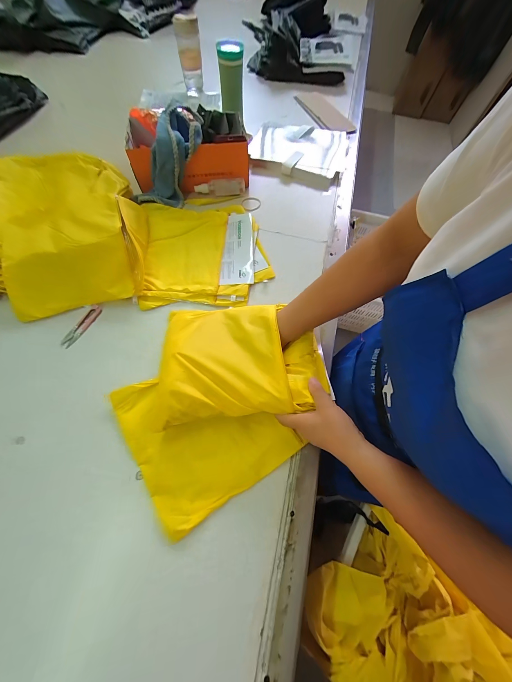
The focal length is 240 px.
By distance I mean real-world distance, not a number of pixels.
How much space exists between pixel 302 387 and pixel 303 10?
89.36 inches

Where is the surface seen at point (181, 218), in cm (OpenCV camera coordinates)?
(-19.7, -32.7, 63.2)

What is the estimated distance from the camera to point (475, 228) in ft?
0.548

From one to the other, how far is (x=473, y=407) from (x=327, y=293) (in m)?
0.240

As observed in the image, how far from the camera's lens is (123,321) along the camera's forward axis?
0.510 meters

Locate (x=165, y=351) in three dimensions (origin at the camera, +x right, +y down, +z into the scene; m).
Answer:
(-0.154, 0.018, 0.405)

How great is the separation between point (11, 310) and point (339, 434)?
2.213ft

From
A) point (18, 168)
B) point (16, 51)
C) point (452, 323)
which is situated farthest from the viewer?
point (16, 51)

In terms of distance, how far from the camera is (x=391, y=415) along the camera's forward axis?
0.260 metres

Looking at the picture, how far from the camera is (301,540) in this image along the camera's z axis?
1.192 ft

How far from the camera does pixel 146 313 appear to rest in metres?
0.516

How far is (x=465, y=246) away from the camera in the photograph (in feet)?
0.560

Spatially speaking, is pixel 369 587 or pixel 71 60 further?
pixel 71 60

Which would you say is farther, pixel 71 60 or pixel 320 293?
pixel 71 60

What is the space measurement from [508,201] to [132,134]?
0.823 m

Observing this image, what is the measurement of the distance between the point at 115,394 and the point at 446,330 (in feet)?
1.568

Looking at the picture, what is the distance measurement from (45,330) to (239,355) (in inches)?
16.50

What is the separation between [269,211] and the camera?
674 mm

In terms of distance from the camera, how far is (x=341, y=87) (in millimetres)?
1142

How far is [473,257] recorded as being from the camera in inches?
6.43

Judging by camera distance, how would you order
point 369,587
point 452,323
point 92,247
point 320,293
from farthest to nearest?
point 369,587 → point 92,247 → point 320,293 → point 452,323

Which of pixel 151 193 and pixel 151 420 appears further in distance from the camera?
pixel 151 193

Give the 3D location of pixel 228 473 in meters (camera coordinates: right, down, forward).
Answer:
(-0.046, 0.219, 0.393)
